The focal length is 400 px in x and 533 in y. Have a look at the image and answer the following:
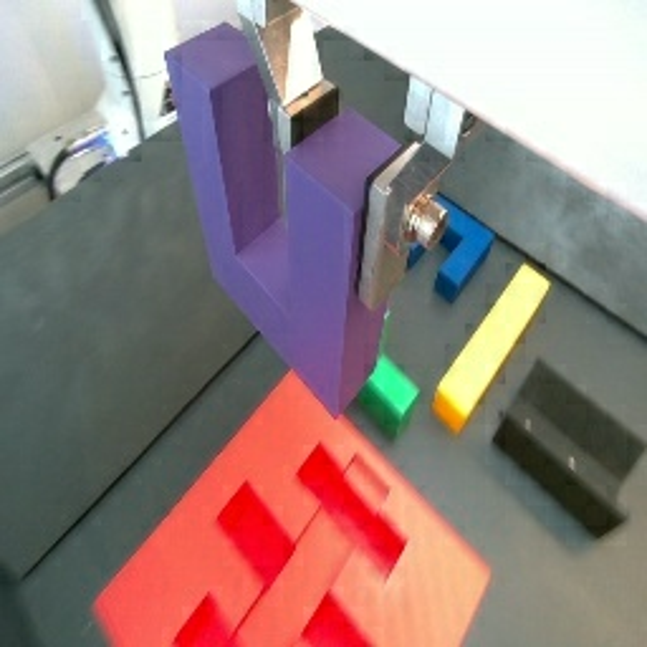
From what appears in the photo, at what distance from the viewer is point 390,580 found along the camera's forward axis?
0.323 meters

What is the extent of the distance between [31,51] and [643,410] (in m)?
0.991

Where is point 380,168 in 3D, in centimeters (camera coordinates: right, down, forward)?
(2.1, -3.8, 12.8)

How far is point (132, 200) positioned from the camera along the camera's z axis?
409 mm

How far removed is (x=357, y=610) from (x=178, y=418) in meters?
0.251

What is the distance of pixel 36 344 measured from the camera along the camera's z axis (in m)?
0.366

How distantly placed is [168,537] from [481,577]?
26.4cm

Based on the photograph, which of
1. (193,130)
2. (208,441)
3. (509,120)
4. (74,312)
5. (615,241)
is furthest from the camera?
(615,241)

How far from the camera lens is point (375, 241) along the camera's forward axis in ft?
0.419

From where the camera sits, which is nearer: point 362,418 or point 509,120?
point 509,120

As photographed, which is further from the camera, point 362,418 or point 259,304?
point 362,418

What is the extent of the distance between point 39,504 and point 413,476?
1.210ft

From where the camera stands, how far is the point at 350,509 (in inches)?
14.70

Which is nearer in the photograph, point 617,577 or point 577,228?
point 617,577

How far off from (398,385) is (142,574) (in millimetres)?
270

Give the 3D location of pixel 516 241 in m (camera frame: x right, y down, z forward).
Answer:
(0.292, -0.093, 0.572)

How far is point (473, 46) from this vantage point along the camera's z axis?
2.65 inches

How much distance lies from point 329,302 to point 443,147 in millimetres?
65

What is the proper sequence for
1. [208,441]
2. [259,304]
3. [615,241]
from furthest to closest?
[615,241], [208,441], [259,304]

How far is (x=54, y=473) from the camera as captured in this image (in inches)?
14.83

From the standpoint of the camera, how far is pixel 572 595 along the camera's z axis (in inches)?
14.42

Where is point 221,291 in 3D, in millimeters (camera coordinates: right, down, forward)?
(-112, -31, 468)

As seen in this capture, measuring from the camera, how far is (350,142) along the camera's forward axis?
13.9 cm
